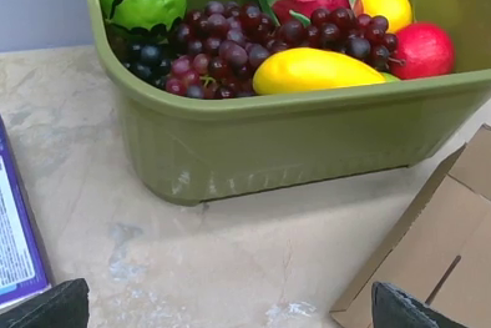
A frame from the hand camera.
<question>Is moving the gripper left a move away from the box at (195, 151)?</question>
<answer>No</answer>
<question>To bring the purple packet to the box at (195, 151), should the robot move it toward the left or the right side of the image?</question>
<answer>Right</answer>
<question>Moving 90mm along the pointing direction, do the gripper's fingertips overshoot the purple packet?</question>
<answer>No</answer>
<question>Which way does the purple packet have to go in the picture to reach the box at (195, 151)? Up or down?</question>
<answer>Up</answer>
